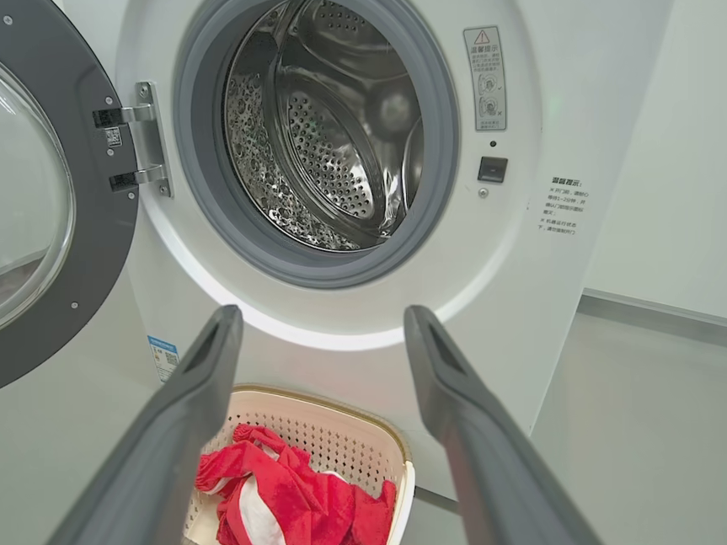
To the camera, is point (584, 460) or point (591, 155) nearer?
point (591, 155)

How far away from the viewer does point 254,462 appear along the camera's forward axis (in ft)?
1.405

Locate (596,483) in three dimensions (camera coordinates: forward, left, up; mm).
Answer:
(595, -314, -287)

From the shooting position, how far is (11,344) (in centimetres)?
35.6

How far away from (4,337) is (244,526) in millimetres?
299

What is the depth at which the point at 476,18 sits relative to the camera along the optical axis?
0.302m

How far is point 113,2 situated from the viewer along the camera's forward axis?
369mm

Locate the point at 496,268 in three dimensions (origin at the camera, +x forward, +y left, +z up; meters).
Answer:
(0.366, -0.110, 0.004)

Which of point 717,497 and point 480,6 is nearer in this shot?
point 480,6

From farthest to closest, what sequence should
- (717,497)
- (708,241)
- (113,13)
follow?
(708,241) > (717,497) > (113,13)

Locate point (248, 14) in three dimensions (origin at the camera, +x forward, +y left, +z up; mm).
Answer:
(369, 106, 238)

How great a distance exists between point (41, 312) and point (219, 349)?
417 millimetres

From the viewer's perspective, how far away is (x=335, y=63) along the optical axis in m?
0.652

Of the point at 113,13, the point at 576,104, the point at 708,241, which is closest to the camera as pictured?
the point at 576,104

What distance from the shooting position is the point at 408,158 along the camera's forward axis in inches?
27.15

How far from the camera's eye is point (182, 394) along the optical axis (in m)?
0.066

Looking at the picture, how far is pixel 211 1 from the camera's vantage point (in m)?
0.355

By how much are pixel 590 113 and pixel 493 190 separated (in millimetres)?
84

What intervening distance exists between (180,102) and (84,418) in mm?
519

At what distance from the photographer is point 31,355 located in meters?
0.375

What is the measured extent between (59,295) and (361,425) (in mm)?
360

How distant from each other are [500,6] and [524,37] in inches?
1.05

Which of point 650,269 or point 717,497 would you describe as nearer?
point 717,497
